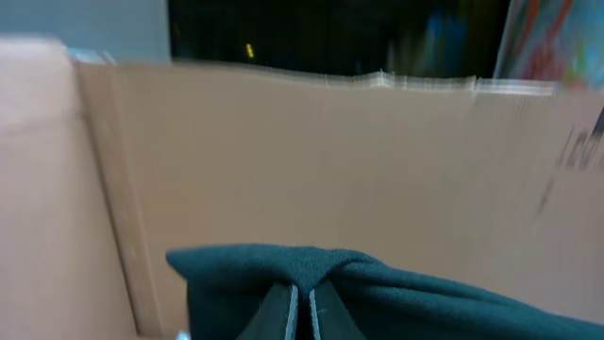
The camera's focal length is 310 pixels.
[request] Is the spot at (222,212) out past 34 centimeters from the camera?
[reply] yes
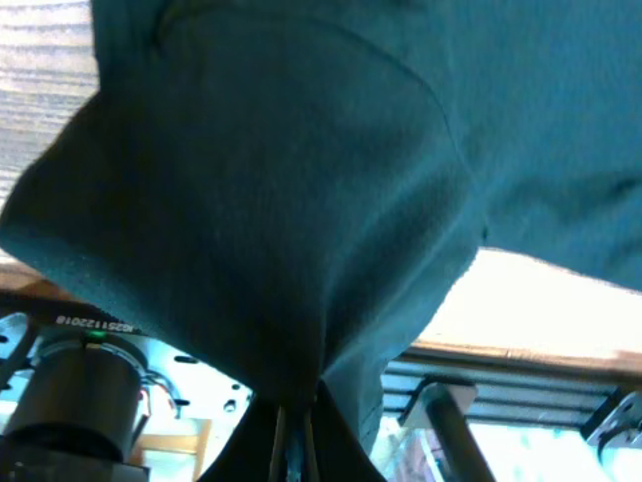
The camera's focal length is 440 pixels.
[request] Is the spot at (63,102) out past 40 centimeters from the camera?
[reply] no
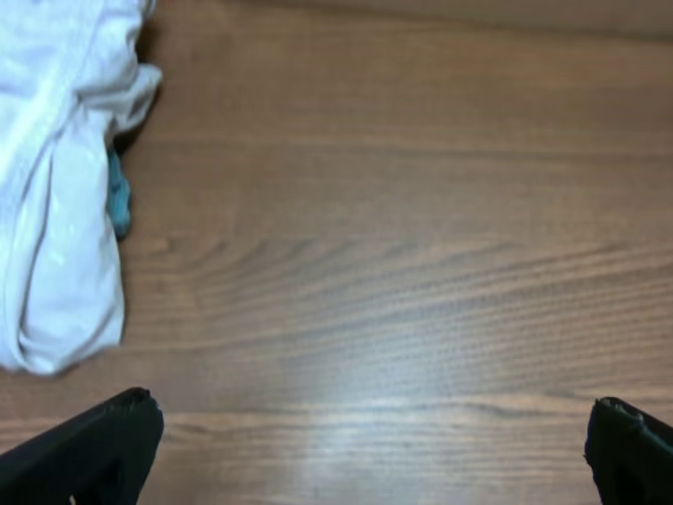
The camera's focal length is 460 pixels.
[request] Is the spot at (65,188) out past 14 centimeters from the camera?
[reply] yes
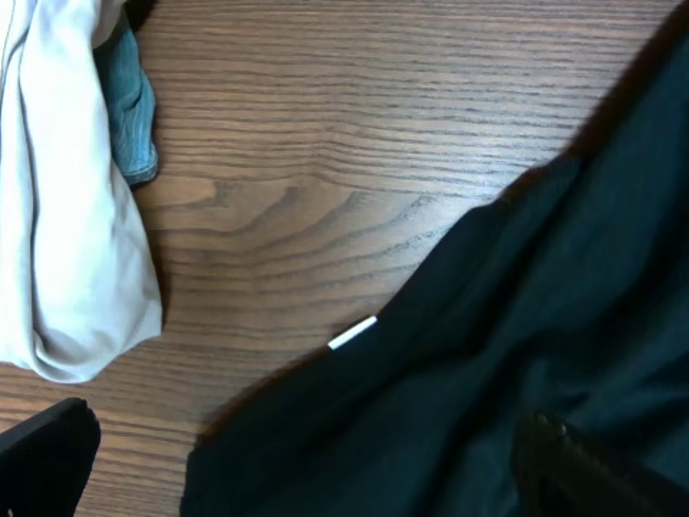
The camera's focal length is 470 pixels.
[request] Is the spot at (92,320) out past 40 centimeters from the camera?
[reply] no
